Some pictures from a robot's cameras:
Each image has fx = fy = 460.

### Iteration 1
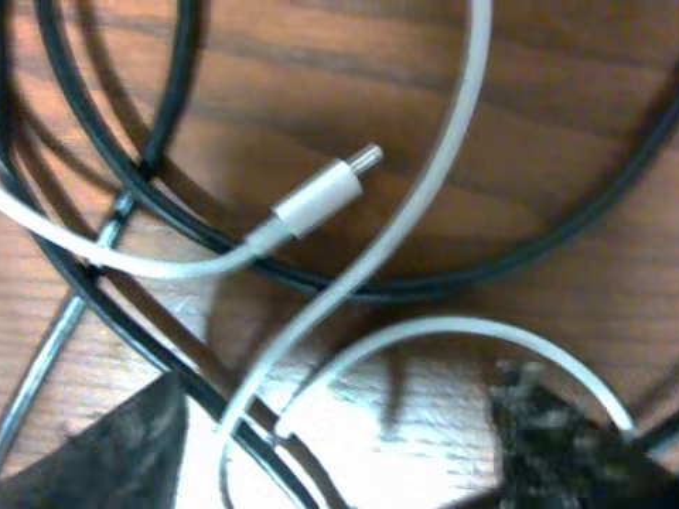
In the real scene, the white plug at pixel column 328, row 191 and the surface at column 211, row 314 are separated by 4 centimetres, point to point.
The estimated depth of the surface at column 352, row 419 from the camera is 11 centimetres.
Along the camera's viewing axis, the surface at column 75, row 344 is 11 centimetres out.

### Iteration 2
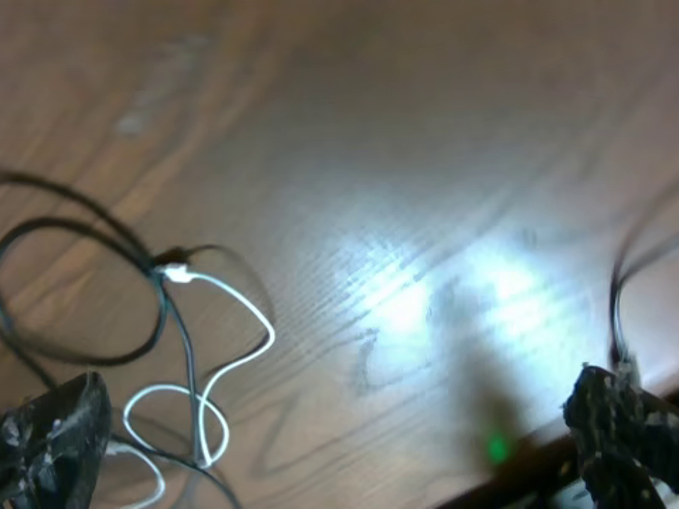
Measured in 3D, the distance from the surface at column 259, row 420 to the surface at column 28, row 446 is 34 centimetres.
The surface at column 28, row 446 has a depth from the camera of 7 centimetres.
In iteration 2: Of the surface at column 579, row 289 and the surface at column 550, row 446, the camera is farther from the surface at column 550, row 446.
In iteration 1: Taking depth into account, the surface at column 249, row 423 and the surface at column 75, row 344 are 5 centimetres apart.
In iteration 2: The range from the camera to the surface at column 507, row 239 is 31 centimetres.
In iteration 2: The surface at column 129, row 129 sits 29 centimetres from the camera.
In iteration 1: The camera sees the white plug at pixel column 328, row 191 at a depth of 10 centimetres.
